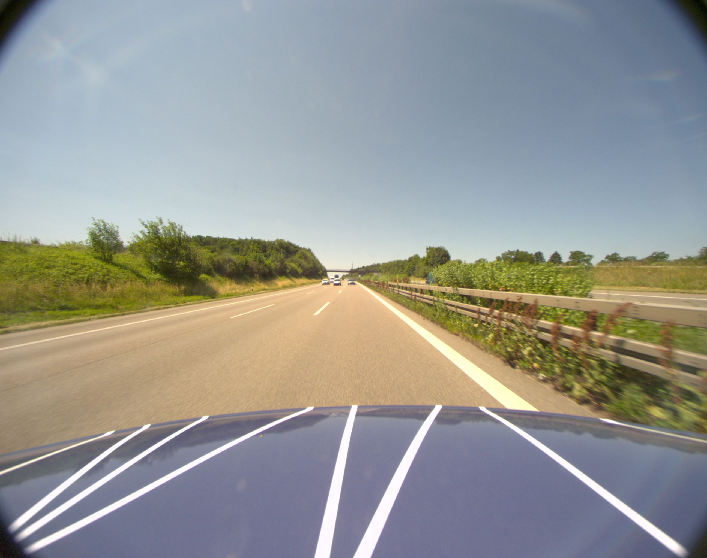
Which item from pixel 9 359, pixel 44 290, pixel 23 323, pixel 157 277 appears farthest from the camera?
pixel 157 277

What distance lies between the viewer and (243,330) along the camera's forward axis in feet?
28.3

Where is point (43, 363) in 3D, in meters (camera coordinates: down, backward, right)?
(1.88, -5.70, -7.15)

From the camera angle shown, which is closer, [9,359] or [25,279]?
[9,359]

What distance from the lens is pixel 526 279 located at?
6.69m

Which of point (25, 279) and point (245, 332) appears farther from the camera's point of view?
point (25, 279)

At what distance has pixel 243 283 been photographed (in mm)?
38681

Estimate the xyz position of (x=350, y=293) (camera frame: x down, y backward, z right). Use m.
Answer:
(1.30, -27.30, -0.48)

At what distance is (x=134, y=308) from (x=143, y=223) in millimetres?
11963

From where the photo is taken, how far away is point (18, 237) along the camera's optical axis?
1658 centimetres

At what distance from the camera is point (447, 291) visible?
353 inches

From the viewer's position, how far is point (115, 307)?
1665 centimetres

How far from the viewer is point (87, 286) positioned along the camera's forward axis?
1672cm

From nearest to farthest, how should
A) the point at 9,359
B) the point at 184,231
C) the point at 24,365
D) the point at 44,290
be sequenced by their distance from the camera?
1. the point at 24,365
2. the point at 9,359
3. the point at 44,290
4. the point at 184,231

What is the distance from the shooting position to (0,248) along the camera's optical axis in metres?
15.8

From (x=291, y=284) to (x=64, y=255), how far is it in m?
42.2

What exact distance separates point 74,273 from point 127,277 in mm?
3474

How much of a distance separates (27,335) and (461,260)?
6987 centimetres

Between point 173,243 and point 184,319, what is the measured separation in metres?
17.5

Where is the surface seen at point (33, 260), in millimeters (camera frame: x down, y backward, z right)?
(-1408, -16074, -20780)

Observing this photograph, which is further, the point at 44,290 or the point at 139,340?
the point at 44,290

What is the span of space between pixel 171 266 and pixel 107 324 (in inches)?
607

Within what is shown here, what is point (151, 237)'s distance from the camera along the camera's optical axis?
2505cm
